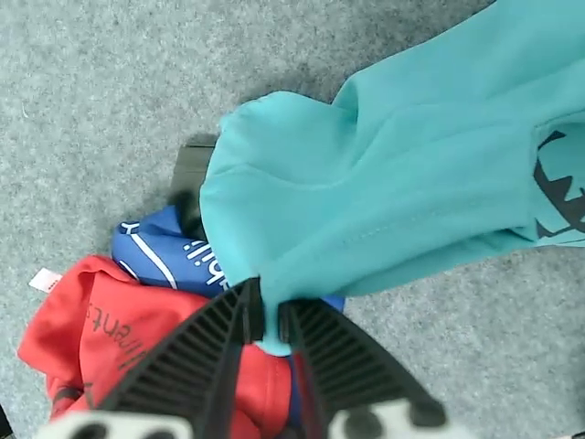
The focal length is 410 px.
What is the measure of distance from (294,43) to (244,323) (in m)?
0.20

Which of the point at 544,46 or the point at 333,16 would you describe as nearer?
the point at 544,46

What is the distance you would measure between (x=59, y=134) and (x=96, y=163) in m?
0.04

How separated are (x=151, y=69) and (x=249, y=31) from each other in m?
0.08

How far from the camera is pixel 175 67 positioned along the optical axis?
0.943ft

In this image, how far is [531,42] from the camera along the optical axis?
0.19 metres

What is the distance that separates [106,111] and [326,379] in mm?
290

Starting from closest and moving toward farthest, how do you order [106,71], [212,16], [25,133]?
[212,16]
[106,71]
[25,133]

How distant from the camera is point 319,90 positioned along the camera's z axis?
0.848ft

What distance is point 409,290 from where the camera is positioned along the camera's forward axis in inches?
10.21

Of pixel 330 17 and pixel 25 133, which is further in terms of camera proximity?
pixel 25 133

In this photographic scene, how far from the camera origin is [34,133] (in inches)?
13.26

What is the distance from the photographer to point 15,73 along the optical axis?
1.098 feet

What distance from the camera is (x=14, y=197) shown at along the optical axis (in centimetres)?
35.5

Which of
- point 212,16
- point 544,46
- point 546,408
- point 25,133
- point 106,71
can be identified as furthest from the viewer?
point 25,133

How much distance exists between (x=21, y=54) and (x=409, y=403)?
0.39m

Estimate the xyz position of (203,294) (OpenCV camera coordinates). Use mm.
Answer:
(-56, 47, 264)

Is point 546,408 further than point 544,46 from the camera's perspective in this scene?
Yes

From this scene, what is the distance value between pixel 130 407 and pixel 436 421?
56mm

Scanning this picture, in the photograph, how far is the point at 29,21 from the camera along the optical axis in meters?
0.32

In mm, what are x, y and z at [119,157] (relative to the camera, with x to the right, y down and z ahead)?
(-130, -47, 314)

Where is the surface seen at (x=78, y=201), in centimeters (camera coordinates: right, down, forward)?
(-17.1, -1.5, 33.3)

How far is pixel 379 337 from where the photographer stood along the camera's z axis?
27.0cm
